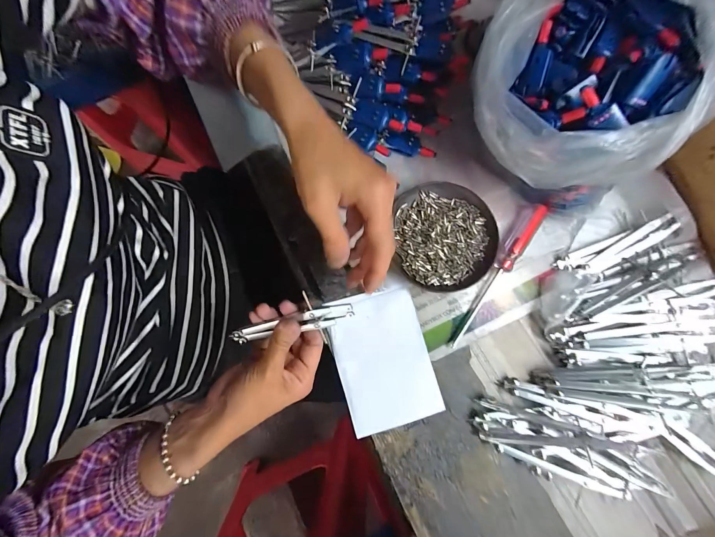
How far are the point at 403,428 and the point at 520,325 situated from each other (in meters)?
0.164

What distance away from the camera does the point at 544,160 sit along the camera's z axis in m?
0.263

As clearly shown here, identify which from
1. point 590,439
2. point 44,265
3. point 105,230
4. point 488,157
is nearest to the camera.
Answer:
point 44,265

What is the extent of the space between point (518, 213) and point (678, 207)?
155 millimetres

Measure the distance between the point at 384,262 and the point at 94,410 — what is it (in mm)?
369

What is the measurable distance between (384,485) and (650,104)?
0.807 m

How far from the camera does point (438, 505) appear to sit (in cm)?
30.2

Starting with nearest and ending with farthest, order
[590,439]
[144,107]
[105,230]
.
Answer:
[105,230] → [590,439] → [144,107]

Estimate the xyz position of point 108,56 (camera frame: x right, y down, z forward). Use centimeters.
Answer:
(-39.8, -33.8, 49.5)

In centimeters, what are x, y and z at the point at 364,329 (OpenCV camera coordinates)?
(0.8, 6.5, 32.8)

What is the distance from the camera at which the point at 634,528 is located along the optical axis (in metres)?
0.297

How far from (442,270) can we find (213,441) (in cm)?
26.0

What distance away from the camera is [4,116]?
0.180 meters

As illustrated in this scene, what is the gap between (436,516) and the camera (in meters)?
0.300

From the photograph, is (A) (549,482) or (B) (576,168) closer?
(B) (576,168)

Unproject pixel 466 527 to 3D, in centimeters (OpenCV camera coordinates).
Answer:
(10.5, 25.1, 30.0)

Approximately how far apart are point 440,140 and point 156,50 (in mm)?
283

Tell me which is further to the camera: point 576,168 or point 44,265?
point 576,168

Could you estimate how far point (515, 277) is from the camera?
0.339 m

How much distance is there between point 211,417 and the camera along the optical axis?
0.866 feet

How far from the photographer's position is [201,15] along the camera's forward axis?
23.2 cm

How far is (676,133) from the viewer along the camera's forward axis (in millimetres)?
237

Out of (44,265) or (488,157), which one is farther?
(488,157)
